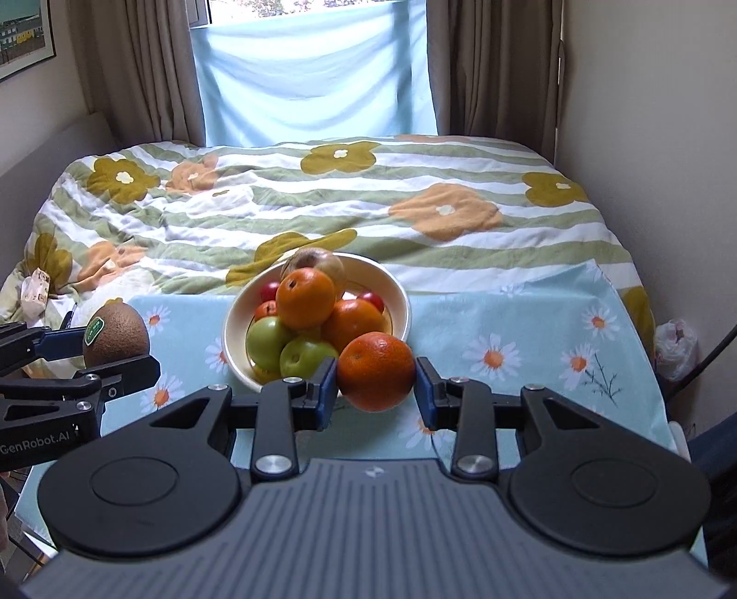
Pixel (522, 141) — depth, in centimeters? Approximately 130.8 cm.
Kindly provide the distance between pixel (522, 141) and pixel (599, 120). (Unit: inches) Best guess: 17.5 in.
